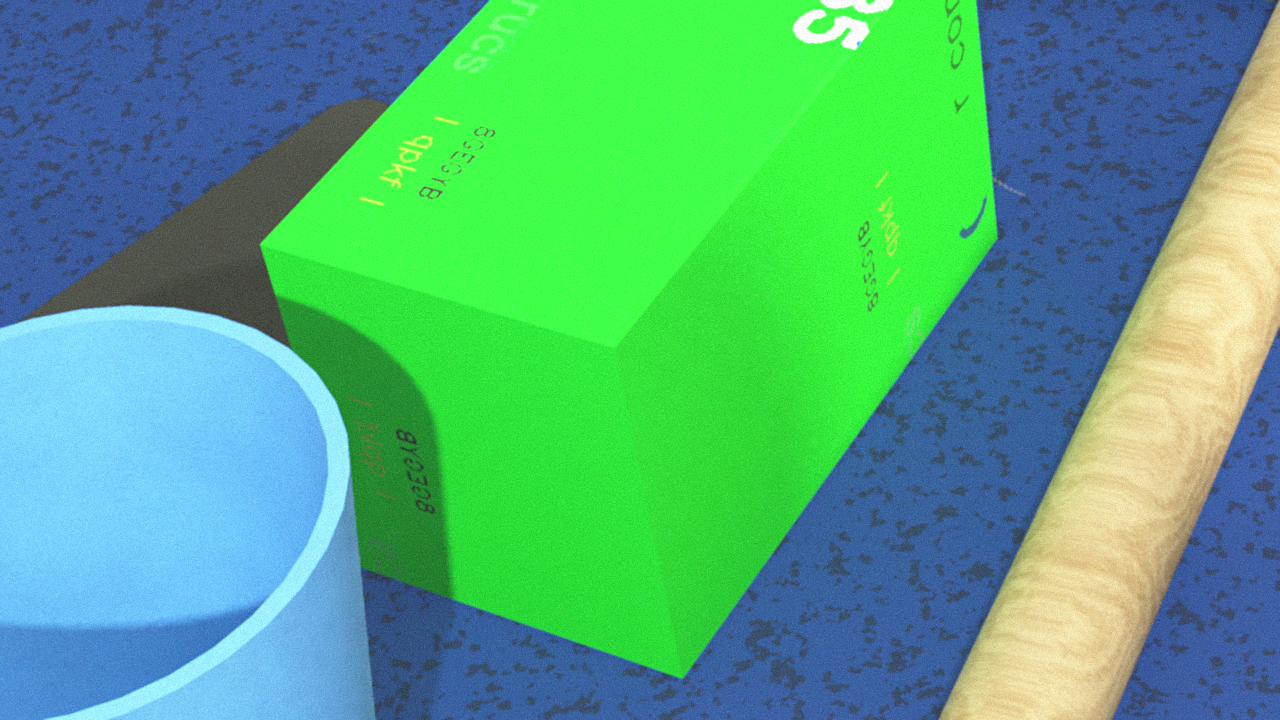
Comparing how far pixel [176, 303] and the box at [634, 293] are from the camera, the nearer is the box at [634, 293].
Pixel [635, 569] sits 19.9 in from the camera.
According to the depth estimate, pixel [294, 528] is 18.6 in from the camera.
